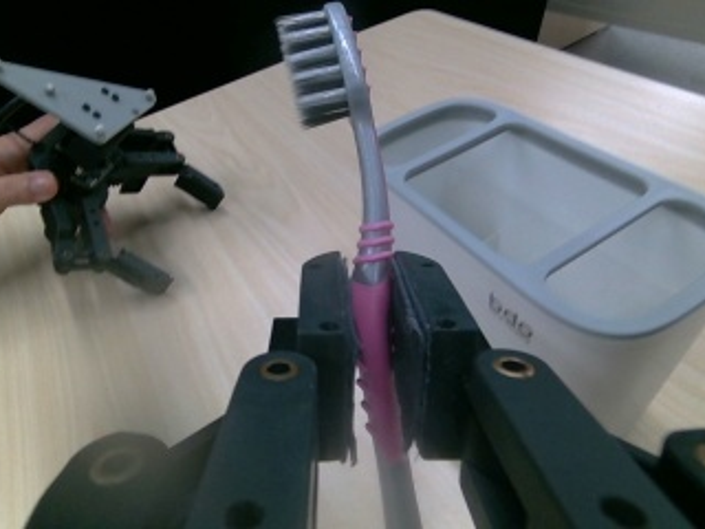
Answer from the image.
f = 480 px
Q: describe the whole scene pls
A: A black gripper is holding a pink and grey toothbrush over a light wood table. A white container with a grey divided rim sits to the right. On the left, a hand is at a second black mechanical gripper with a grey metal plate on top.
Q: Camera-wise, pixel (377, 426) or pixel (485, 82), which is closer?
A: That's pixel (377, 426).
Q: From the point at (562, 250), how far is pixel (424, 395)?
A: About 4.4 inches, straight-line.
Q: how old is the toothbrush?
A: can't tell from the photo
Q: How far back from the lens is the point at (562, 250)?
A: Around 6.6 inches.
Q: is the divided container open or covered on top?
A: open on top
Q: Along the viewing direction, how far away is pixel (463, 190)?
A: Maybe 10.0 inches.
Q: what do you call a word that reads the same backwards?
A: It's called a palindrome, like "level".
